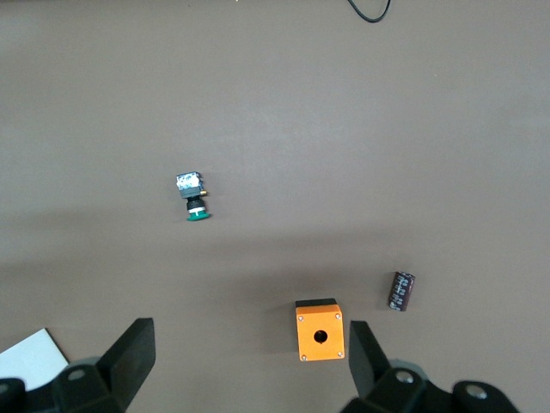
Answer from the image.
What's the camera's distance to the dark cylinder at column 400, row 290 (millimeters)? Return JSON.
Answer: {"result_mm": 560}
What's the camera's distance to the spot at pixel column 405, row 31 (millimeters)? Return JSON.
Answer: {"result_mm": 544}
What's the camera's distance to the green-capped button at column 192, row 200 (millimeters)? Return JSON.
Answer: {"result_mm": 553}
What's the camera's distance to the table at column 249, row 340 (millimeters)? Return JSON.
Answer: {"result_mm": 596}
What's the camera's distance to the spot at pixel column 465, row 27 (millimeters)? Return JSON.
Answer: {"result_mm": 542}
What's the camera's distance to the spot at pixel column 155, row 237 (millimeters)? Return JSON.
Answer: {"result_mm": 582}
